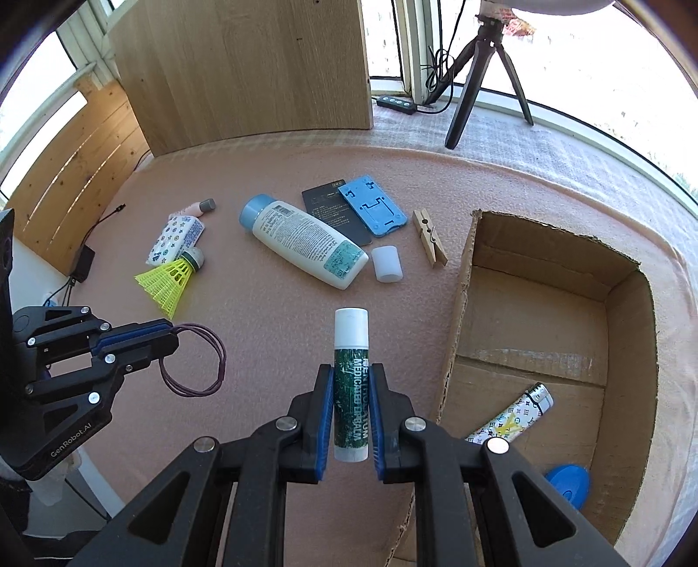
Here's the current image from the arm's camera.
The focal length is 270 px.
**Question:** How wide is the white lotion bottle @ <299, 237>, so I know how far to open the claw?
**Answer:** 45 mm

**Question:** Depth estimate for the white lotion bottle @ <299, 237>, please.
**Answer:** 222 mm

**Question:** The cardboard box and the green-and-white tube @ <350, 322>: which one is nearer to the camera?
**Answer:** the green-and-white tube

